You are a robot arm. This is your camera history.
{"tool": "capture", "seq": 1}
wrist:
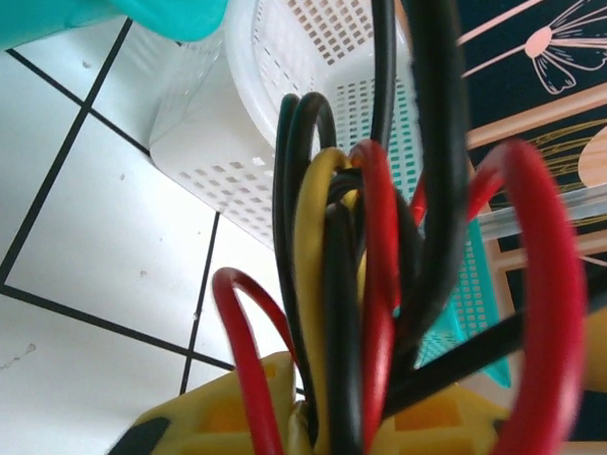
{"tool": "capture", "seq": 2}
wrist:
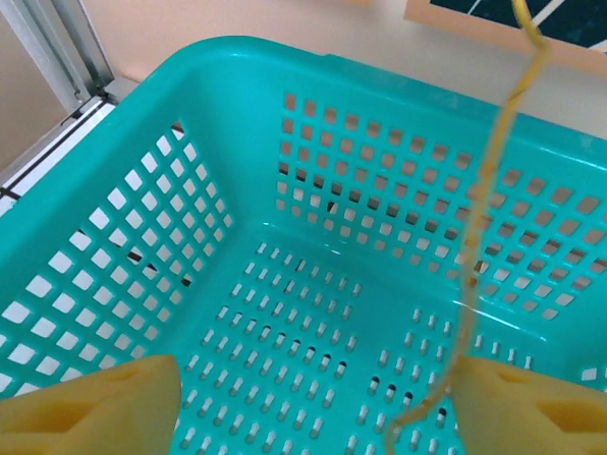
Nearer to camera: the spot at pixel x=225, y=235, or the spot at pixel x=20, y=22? The spot at pixel x=225, y=235
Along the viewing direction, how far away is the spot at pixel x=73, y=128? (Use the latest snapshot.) 0.305 m
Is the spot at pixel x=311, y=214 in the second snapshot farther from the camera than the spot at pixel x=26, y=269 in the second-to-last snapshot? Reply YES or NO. YES
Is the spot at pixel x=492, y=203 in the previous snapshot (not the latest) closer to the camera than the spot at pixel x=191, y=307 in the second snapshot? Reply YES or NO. NO
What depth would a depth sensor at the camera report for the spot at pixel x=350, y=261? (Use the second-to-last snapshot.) 0.059 m
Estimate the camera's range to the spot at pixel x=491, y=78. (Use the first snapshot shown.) 0.573 m
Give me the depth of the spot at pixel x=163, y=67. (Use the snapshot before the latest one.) 0.259 m
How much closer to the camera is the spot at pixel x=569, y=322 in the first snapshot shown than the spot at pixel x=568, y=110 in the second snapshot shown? 0.161 m
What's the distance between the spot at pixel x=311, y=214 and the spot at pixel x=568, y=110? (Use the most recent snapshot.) 0.144 m
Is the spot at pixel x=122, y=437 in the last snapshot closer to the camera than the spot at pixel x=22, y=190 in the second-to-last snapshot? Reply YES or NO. YES
